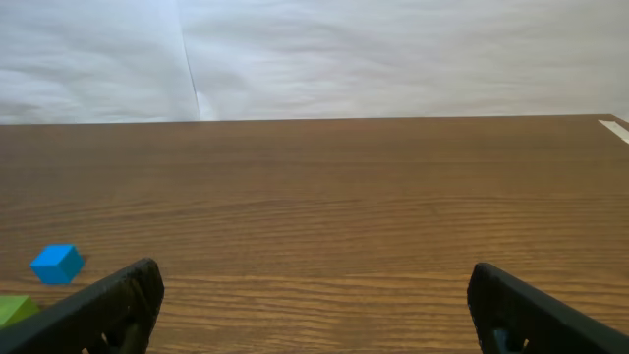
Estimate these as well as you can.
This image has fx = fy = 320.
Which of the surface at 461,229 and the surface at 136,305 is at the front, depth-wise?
surface at 136,305
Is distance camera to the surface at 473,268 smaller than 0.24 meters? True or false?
False
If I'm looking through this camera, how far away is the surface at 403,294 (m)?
0.287
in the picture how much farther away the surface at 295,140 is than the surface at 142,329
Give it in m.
0.464
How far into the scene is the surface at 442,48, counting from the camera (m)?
0.551
